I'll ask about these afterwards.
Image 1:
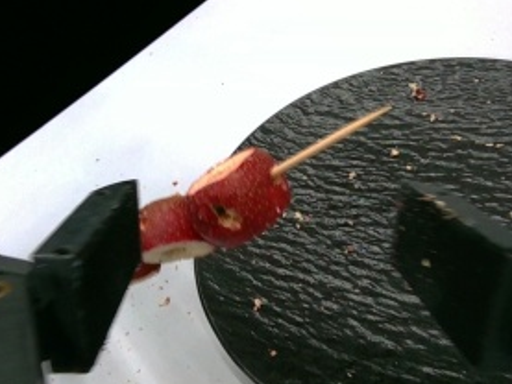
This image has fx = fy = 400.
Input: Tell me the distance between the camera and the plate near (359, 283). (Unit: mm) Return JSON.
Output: {"answer_mm": 180}
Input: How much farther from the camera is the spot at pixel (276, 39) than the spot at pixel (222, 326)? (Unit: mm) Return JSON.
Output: {"answer_mm": 202}
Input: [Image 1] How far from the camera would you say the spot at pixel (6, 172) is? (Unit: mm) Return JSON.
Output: {"answer_mm": 418}
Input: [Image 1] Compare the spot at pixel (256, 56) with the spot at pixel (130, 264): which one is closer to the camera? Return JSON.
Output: {"answer": "spot at pixel (130, 264)"}
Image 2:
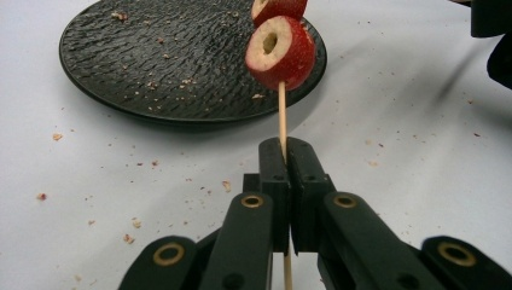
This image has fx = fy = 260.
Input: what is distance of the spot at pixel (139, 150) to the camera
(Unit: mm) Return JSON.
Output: {"answer_mm": 164}
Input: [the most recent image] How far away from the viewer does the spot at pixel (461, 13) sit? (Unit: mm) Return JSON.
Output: {"answer_mm": 373}
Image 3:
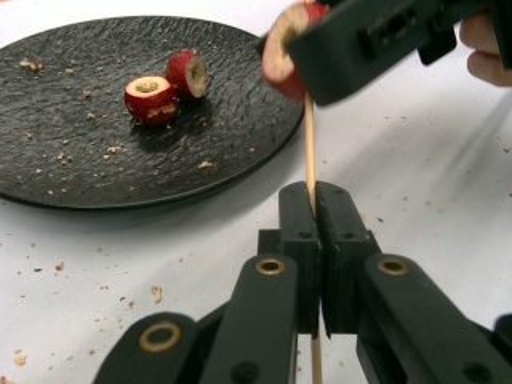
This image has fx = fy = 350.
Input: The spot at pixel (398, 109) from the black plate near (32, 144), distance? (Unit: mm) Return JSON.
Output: {"answer_mm": 238}
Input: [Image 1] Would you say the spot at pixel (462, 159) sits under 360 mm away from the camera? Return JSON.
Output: {"answer": true}
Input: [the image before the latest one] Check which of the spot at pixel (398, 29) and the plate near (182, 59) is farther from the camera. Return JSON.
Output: {"answer": "spot at pixel (398, 29)"}
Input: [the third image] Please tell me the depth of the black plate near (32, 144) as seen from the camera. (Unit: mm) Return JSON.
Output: {"answer_mm": 191}
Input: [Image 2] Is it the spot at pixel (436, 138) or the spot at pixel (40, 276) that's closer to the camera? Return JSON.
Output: {"answer": "spot at pixel (40, 276)"}
